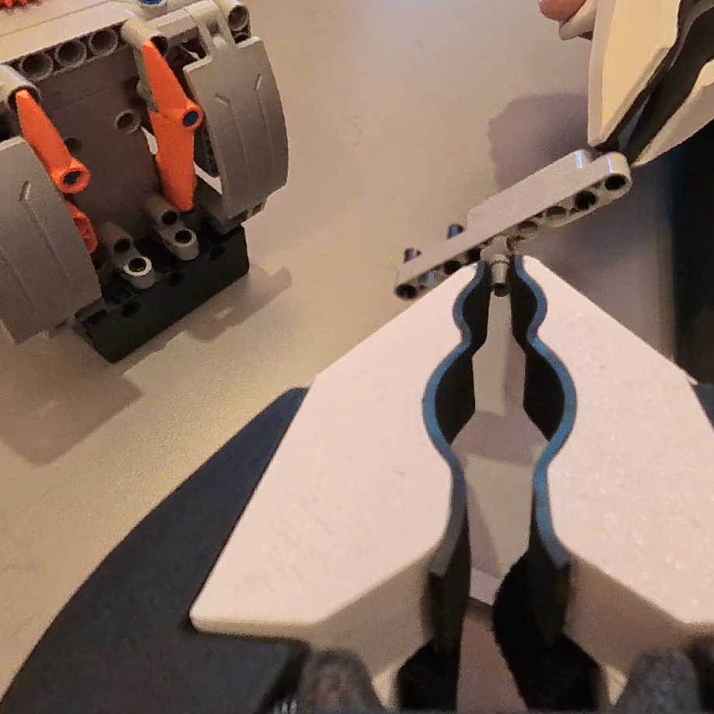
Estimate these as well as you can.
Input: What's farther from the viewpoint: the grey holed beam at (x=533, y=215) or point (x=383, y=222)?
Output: Probably point (x=383, y=222).
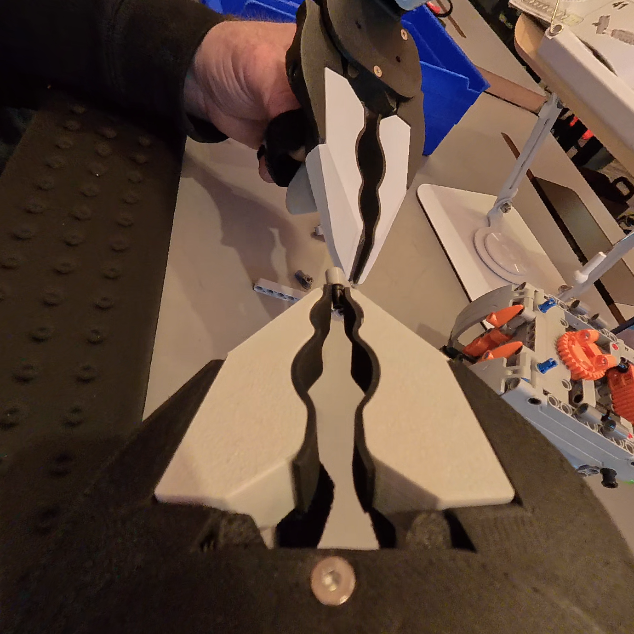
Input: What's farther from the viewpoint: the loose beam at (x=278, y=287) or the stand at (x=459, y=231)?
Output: Probably the stand.
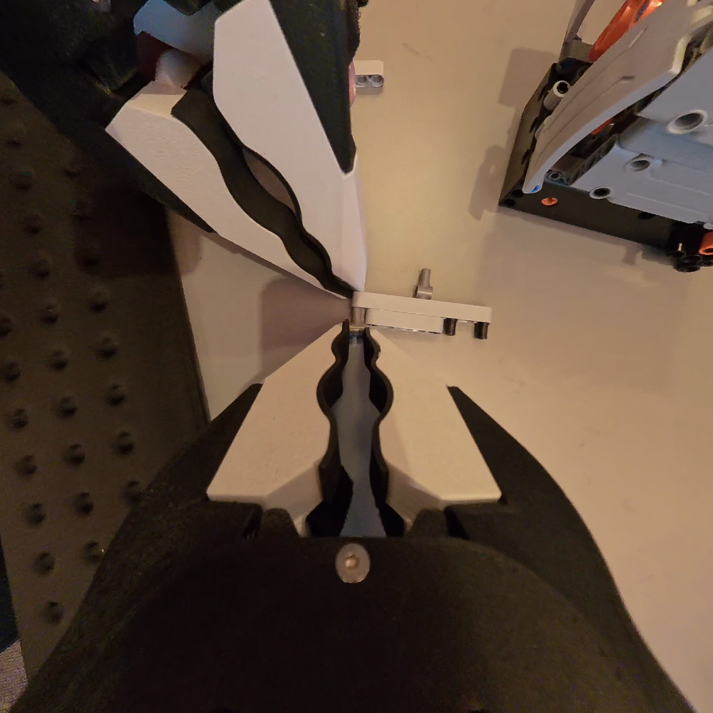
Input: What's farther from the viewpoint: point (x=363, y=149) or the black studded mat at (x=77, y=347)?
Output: Probably point (x=363, y=149).
